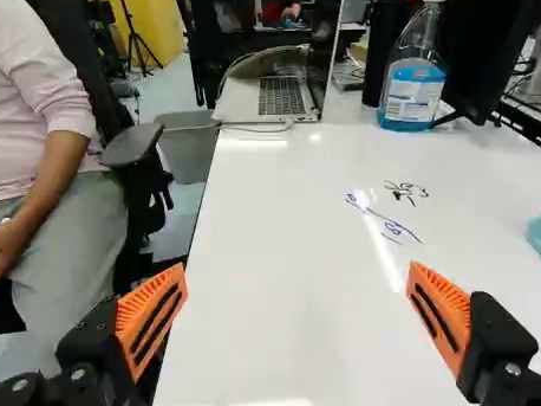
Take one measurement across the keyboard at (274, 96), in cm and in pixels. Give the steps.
Real size ≈ 10.1 cm
Endpoints: (259, 97), (302, 95)
Size in pixels = sqrt((302 - 259)^2 + (97 - 95)^2) = 43 px
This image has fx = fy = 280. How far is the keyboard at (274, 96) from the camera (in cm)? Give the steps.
Distance from the camera = focal length * real size / size in pixels = 280 * 10.1 / 43 = 65.8 cm
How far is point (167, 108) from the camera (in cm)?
261.3
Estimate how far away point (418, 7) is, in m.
0.490
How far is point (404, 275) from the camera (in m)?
0.288
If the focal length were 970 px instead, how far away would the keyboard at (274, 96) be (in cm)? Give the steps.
Distance from the camera = focal length * real size / size in pixels = 970 * 10.1 / 43 = 227.8 cm
